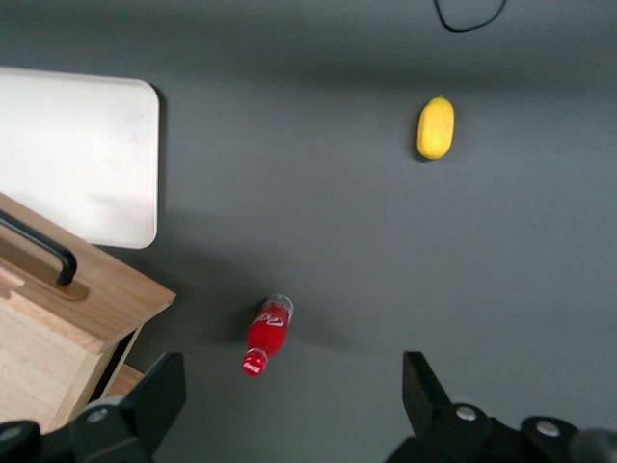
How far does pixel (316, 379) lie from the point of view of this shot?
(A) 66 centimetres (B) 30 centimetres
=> (A)
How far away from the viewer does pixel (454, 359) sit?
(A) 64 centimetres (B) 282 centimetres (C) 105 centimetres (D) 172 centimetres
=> (A)
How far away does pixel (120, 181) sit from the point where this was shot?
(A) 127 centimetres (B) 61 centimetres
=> (B)
